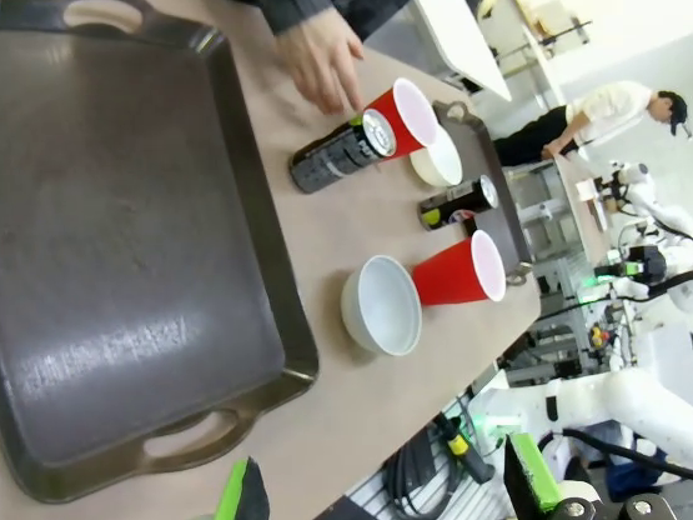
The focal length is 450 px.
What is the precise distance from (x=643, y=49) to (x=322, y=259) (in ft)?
14.133

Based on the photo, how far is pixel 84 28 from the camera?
32.9 cm

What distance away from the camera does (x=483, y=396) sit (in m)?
1.038

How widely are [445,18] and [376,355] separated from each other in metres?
1.068

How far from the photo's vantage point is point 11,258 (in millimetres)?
252

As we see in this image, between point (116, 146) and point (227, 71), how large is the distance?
0.152m

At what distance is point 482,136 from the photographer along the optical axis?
99.8cm

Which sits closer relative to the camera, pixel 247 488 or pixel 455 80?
pixel 247 488

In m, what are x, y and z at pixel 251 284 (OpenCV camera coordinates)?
(-0.089, 0.022, 0.416)

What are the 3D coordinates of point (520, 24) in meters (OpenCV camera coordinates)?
(1.612, -2.236, 3.663)

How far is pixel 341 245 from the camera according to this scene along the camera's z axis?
0.534 meters

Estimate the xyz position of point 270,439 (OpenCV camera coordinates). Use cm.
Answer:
(-7.0, 16.2, 38.5)

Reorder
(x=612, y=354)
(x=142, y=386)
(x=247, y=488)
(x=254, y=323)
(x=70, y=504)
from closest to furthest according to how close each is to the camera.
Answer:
(x=247, y=488)
(x=70, y=504)
(x=142, y=386)
(x=254, y=323)
(x=612, y=354)

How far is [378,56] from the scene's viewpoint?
770mm

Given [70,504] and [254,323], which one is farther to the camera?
[254,323]

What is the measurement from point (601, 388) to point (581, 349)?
6.707ft

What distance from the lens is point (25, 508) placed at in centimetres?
20.7

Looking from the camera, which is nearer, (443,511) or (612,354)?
(443,511)

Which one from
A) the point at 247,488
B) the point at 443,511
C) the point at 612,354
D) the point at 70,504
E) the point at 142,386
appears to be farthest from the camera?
the point at 612,354

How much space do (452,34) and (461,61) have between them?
4.06 inches

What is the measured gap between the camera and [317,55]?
0.458 metres

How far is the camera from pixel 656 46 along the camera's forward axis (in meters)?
3.136

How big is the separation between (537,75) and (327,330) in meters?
4.332
